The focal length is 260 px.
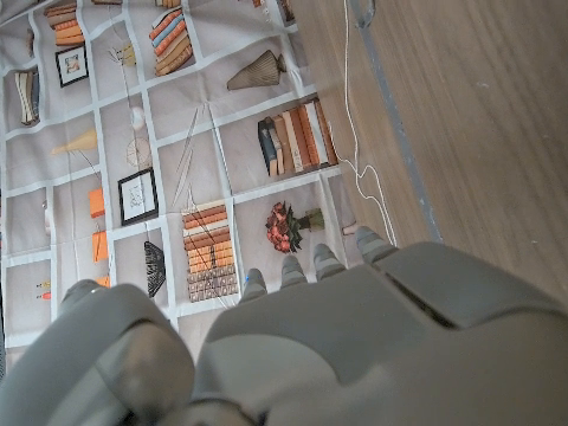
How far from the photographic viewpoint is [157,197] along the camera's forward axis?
1.850ft

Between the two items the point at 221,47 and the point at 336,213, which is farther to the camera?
the point at 221,47

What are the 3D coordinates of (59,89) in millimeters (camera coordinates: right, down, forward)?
(-610, -311, 640)

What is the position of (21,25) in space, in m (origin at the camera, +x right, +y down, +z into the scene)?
(-0.788, -0.521, 0.695)

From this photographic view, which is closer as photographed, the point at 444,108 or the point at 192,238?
the point at 444,108

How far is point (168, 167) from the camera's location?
22.60 inches

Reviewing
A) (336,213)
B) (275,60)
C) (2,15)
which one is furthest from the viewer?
(2,15)

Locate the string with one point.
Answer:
(347,82)

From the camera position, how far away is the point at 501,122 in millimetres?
160

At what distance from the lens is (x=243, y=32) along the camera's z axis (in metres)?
0.61

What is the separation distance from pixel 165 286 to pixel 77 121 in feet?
1.54

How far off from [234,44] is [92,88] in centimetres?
39.0

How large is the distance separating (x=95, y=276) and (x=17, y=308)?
223mm

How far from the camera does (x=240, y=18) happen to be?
616 millimetres

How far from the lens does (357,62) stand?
1.050 feet

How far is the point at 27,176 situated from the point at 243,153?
584 mm

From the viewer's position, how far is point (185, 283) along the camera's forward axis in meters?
0.53

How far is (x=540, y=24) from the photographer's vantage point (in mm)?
128
